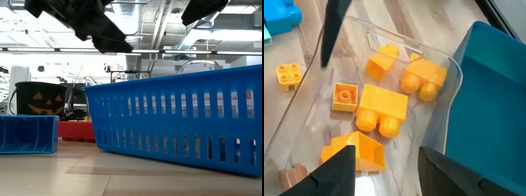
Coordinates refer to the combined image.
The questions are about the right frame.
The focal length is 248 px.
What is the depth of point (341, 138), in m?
0.281
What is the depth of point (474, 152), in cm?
37.3
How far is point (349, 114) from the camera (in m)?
0.351
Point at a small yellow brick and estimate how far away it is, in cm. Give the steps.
Pixel: (289, 74)
Edge pixels: (277, 79), (302, 74)
Size in pixels = sqrt((302 - 277)**2 + (79 - 74)**2) = 25 px
Real size ~ 3.3 cm
Distance = focal length * real size / size in pixels = 248 * 3.3 / 25 = 32.7 cm
